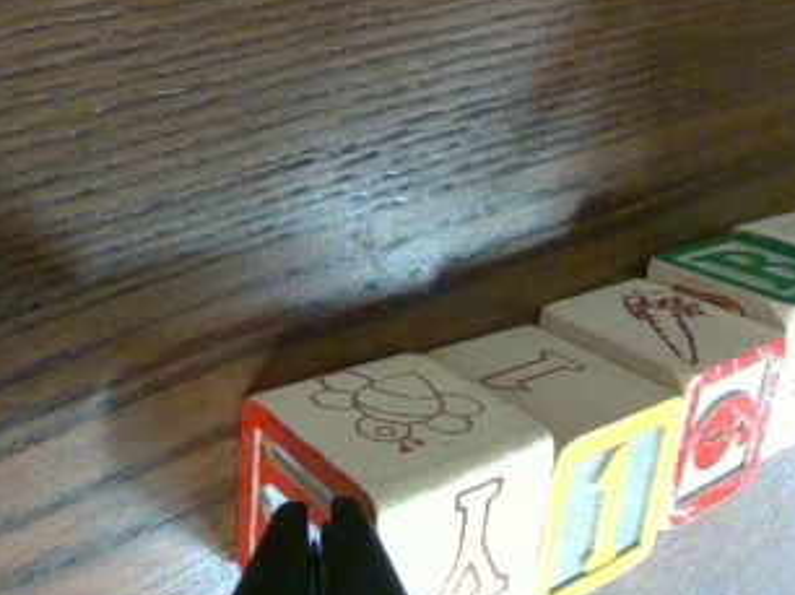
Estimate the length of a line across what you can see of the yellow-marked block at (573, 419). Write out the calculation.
Physical size ≈ 3.9 cm
Edge pixels: (540, 331), (630, 566)
Size in pixels = √((630 − 540)² + (566 − 331)²) = 252 px
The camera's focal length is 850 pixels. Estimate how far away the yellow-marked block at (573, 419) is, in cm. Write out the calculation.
Distance from the camera = focal length × physical size / size in pixels = 850 × 3.9 / 252 = 13.2 cm
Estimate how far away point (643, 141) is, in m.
0.155
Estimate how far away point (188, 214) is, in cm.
10.4
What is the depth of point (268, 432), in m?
0.113
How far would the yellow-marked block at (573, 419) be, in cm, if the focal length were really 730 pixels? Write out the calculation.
Distance from the camera = focal length × physical size / size in pixels = 730 × 3.9 / 252 = 11.3 cm
